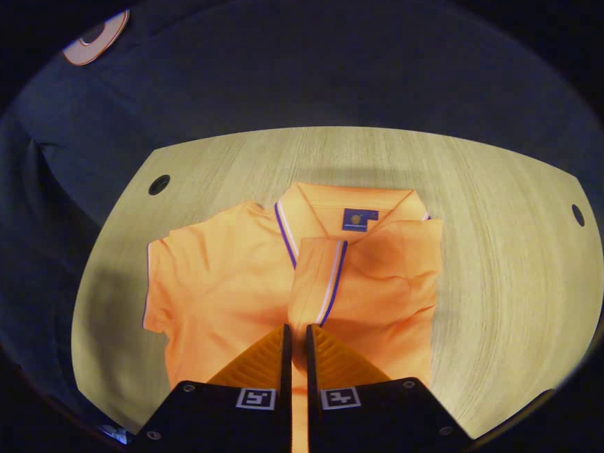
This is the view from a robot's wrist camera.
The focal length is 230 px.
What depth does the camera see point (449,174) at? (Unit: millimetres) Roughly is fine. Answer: 267 millimetres
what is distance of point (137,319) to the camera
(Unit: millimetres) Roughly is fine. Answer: 225 millimetres
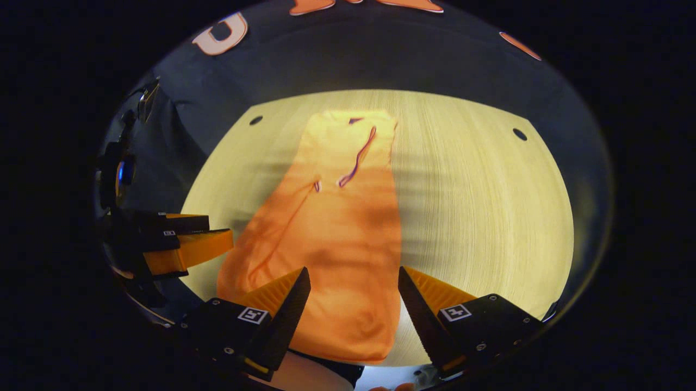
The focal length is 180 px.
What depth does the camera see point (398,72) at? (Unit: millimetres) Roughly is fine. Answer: 351 millimetres
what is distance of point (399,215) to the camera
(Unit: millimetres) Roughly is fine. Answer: 248 millimetres
